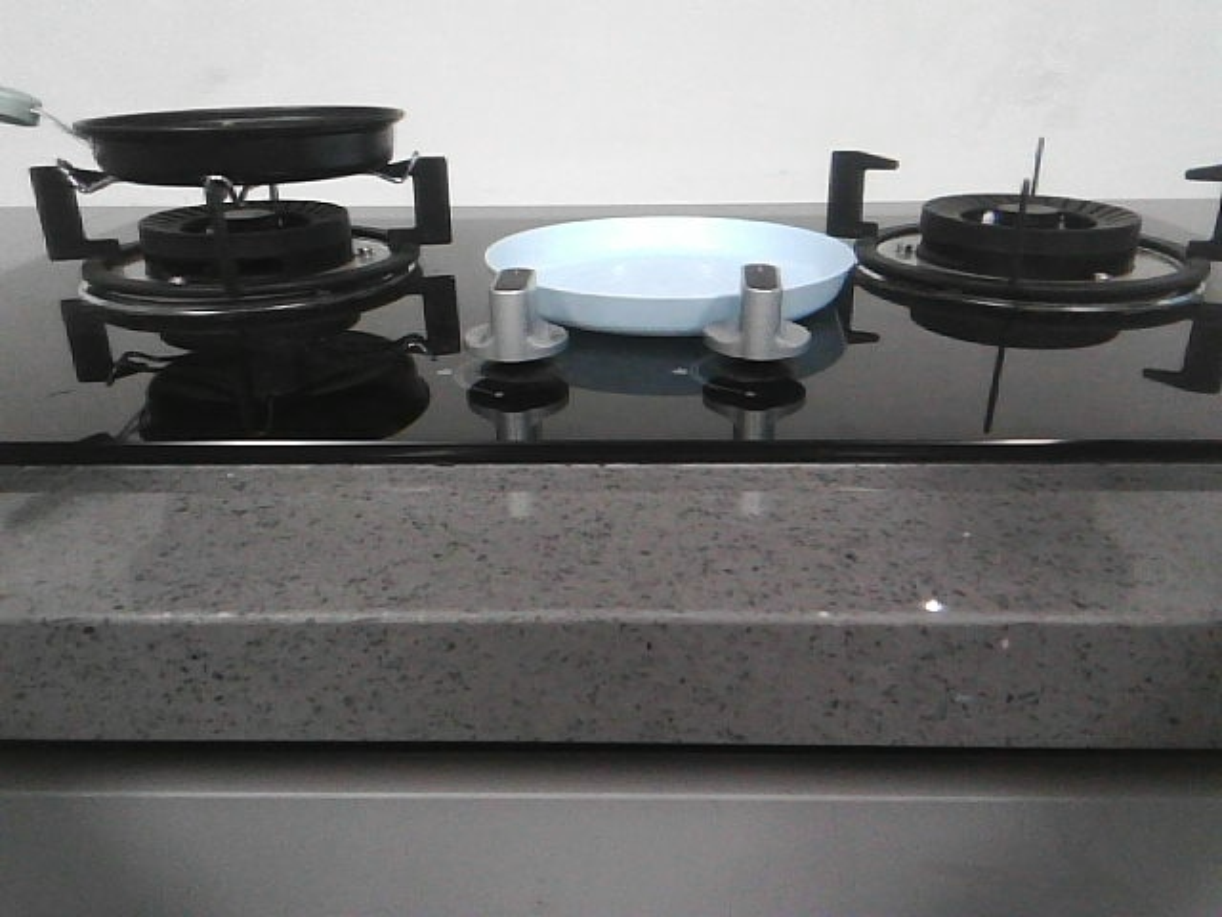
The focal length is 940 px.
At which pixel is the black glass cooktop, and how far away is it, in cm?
(881, 379), 83.5 cm
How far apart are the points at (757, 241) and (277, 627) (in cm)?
38.1
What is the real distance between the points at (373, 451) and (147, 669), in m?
0.101
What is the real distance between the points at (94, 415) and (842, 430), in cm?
68.9
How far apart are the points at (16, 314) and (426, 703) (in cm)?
78.6
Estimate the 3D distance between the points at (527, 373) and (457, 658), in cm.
15.2
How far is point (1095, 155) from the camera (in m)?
0.766
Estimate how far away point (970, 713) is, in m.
0.243
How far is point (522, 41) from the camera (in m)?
0.745
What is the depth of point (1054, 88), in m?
0.749
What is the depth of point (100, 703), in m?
0.246
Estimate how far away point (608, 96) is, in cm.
75.6
